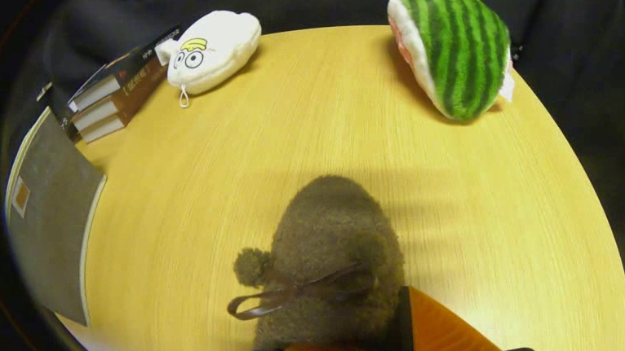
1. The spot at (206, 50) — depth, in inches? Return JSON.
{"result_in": 14.1}
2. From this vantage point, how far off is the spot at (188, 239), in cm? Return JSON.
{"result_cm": 24.6}
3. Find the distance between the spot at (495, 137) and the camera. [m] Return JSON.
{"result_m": 0.240}
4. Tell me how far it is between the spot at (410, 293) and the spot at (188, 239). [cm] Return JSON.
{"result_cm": 21.7}
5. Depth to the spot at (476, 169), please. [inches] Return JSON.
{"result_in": 8.7}
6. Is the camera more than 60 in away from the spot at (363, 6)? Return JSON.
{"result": false}
